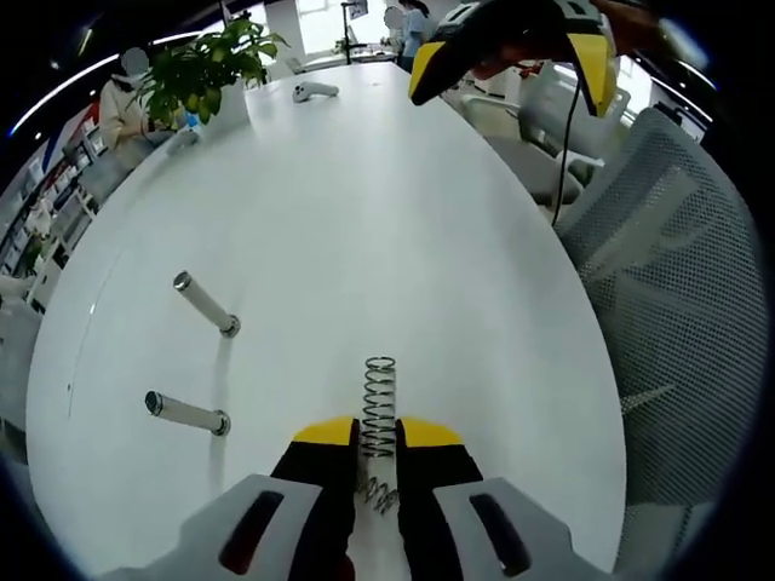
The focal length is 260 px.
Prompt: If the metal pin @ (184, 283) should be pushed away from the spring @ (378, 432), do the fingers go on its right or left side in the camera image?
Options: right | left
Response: right

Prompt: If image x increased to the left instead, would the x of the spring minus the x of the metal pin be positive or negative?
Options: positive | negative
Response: negative

